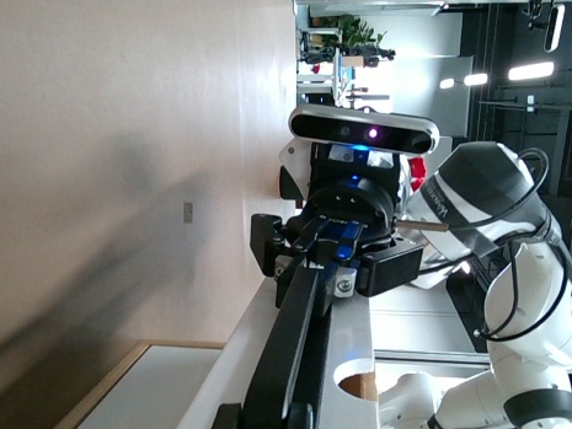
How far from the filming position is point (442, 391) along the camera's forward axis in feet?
3.249

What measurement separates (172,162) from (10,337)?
277 millimetres

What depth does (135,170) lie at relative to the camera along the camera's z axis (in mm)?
418

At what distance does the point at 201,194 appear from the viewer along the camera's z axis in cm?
60.0

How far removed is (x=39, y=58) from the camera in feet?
0.945

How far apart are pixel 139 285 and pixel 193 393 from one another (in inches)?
4.50

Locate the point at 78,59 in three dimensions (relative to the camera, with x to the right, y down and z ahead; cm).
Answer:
(-13.9, -10.3, 32.8)

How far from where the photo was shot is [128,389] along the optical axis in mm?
361

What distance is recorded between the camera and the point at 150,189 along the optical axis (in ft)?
1.471

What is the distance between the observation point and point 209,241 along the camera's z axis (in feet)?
2.119

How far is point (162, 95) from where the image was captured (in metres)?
0.474

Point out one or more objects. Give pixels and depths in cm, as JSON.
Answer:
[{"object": "bar", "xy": [303, 321], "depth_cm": 20.3}]

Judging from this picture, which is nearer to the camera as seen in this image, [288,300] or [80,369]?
[288,300]

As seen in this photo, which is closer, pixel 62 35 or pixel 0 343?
pixel 0 343

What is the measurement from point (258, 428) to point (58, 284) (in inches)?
8.46

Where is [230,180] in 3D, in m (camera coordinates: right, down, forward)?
(-0.086, -0.053, 0.753)

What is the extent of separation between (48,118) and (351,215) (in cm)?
20.6
